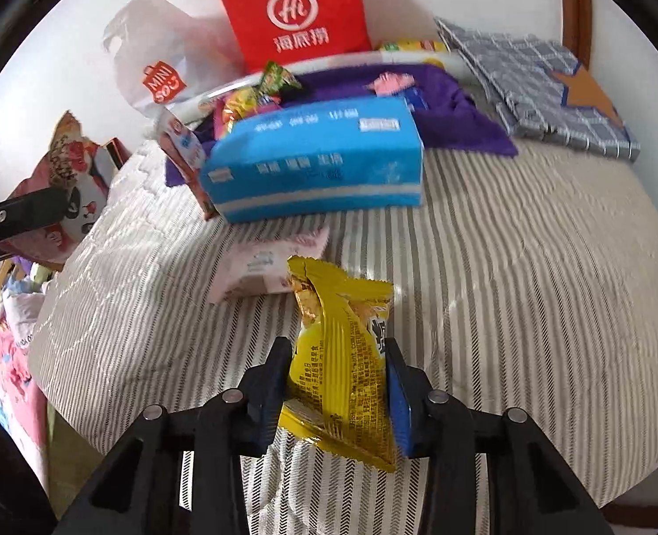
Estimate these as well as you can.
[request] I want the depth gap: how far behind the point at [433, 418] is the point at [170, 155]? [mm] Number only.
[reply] 79
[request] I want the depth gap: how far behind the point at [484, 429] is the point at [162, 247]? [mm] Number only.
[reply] 165
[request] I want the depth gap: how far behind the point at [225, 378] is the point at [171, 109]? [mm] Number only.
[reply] 268
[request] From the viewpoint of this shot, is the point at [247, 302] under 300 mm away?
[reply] yes
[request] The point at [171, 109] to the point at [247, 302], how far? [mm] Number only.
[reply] 493
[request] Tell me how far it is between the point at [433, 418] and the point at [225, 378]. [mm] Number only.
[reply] 122
